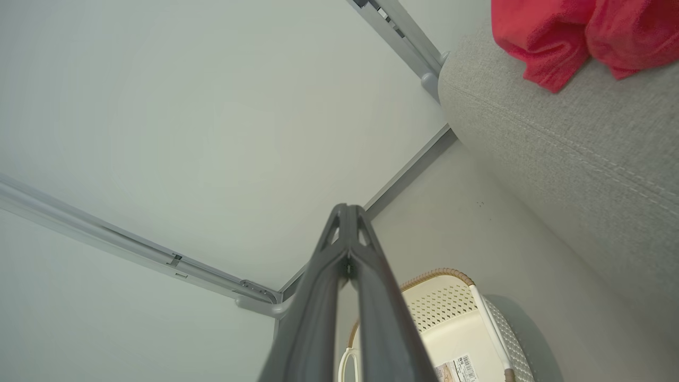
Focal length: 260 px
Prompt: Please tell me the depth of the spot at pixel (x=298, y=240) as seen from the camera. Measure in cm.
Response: 94.0

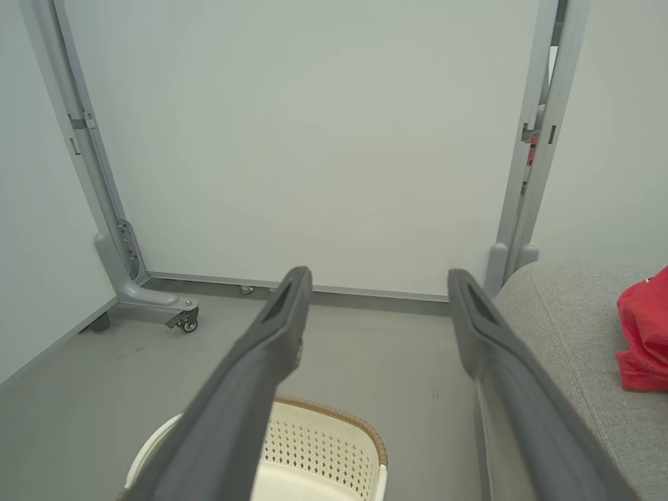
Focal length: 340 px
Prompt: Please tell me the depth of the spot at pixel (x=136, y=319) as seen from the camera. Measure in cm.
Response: 94.9

